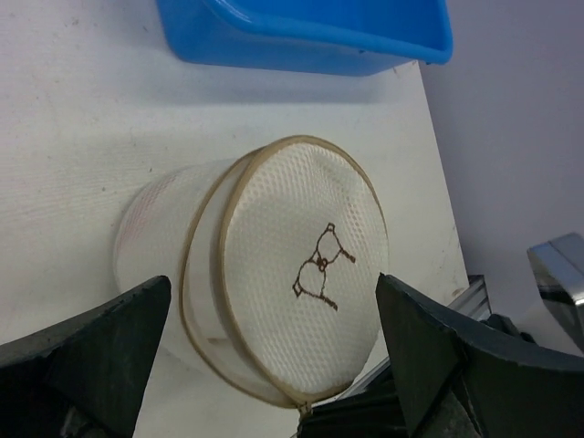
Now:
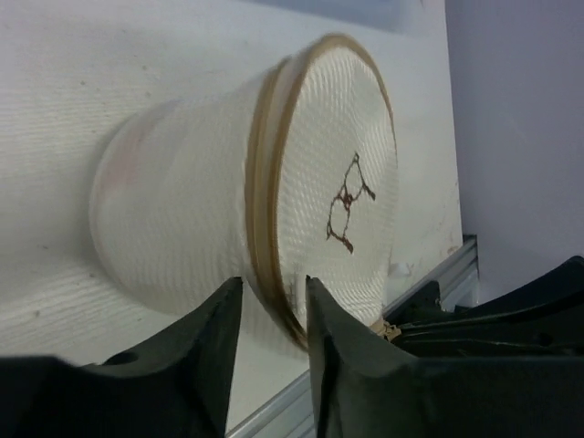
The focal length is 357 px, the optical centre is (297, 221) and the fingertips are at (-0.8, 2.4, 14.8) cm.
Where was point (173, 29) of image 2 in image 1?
[173, 137]
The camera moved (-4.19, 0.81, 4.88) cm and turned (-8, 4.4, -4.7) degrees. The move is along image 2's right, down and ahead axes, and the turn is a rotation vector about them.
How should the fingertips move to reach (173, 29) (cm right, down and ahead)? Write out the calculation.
Same point in image 1: (173, 137)
Lens distortion: small
Corrected for the turn = (173, 137) rotated by (8, -4.4, 4.7) degrees = (145, 67)
Parallax in y = 67 - 29 = 38 px
Pixels from centre = 67 - 221 = -154 px
Depth = (focal length · move down - pixels from centre · move ahead) / parallax = (357 · 0.81 - (-154) · 4.88) / 38 = (289.17 - (-751.52)) / 38 = 1040.69 / 38 = 27.4 cm
Right of the camera ≈ -9.7 cm
Down from the camera ≈ -15.0 cm
From the fingertips = (right, down, depth) - fingertips = (-9.7, -15.0, 27.4) - (-0.8, 2.4, 14.8) = (-8.9, -17.4, 12.6) cm
Between the fingers? no
